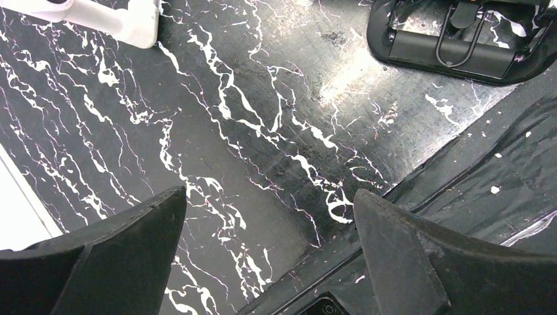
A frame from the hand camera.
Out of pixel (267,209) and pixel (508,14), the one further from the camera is pixel (267,209).
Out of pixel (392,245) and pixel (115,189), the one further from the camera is pixel (115,189).
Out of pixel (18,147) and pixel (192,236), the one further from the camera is pixel (18,147).
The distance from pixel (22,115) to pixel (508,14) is 65 cm.
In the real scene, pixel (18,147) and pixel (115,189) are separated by 23 cm, point to point.
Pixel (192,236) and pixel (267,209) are 11 cm apart.
